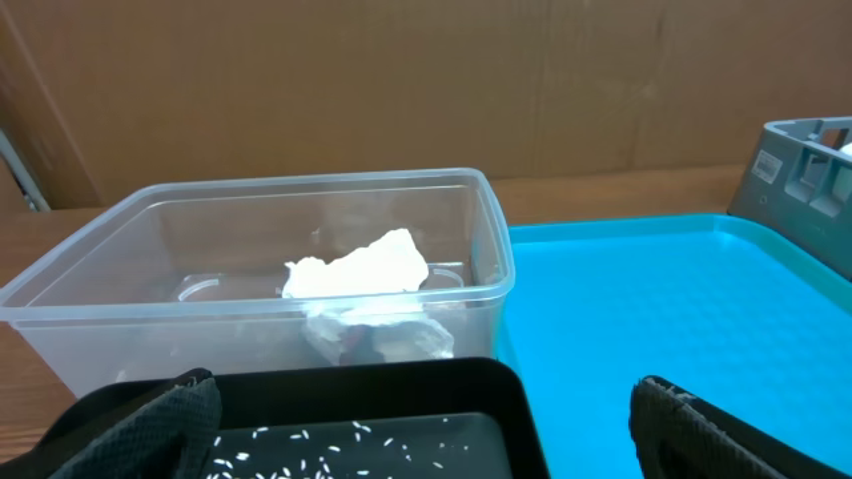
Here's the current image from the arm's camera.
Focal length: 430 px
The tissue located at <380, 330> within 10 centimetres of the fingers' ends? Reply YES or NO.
NO
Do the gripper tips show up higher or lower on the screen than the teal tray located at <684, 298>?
lower
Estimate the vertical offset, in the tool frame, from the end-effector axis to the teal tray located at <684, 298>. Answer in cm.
down: 13.6
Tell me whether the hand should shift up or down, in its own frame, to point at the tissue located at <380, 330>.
down
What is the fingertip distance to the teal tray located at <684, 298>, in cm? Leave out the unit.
35.6
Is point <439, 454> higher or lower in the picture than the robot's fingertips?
lower
